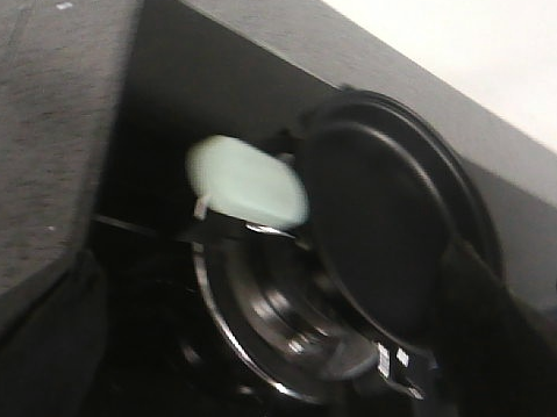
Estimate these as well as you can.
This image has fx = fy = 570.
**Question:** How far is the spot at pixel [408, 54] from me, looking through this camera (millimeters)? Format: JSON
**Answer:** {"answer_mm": 590}

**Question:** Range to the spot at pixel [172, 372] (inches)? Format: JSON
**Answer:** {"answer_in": 11.7}

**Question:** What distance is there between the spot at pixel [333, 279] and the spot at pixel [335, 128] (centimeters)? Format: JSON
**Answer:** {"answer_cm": 10.6}

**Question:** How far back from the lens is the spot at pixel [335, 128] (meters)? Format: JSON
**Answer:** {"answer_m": 0.335}

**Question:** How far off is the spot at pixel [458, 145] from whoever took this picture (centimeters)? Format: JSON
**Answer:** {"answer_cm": 59.3}

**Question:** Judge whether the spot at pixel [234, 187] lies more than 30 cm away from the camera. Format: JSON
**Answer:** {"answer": false}

